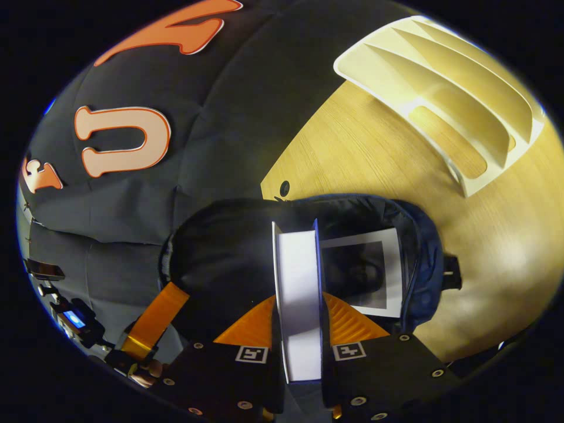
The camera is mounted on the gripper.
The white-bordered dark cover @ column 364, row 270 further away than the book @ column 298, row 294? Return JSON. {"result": true}
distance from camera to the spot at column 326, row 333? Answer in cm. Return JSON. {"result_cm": 8}
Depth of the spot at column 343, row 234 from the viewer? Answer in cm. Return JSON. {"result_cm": 34}
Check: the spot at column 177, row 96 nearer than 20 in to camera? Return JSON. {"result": true}
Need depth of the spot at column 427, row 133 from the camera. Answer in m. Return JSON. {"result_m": 0.24}
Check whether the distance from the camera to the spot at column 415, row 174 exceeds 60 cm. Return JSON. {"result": false}
